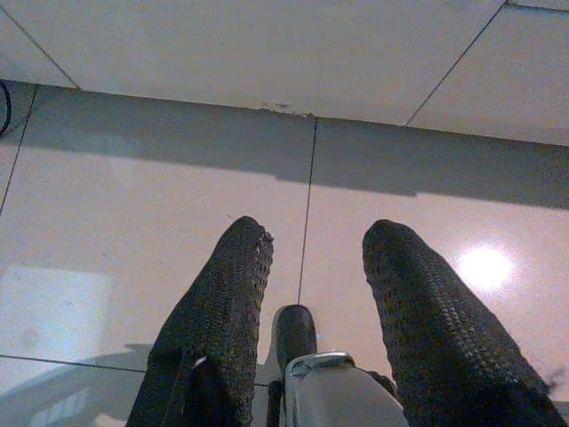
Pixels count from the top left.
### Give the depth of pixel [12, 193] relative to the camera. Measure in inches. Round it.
27 inches.

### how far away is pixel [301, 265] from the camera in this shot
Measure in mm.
663 millimeters.

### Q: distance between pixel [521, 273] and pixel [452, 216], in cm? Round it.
16 centimeters.

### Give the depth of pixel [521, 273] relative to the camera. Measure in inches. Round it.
27 inches.

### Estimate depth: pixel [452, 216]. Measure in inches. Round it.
27 inches.

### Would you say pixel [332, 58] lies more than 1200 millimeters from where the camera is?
No.

